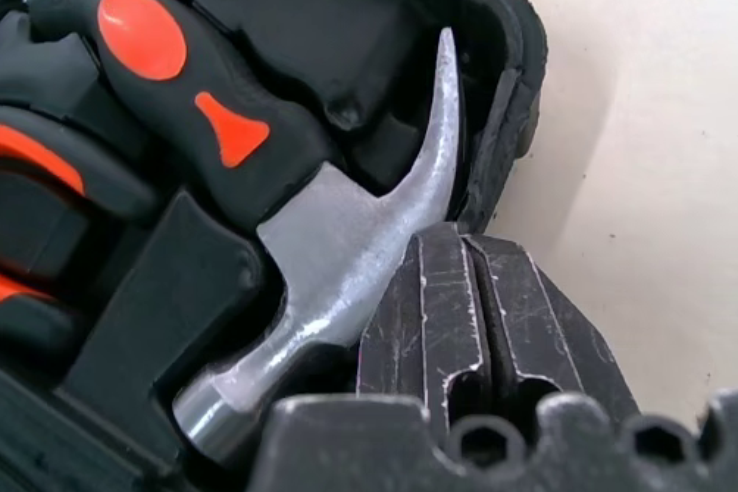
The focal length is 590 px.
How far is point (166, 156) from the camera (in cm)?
14.6
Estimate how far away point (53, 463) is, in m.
0.120
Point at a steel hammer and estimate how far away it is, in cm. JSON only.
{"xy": [335, 241], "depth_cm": 12.2}
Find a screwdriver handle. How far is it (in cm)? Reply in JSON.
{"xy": [255, 146], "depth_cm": 13.3}
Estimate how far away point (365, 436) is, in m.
0.051
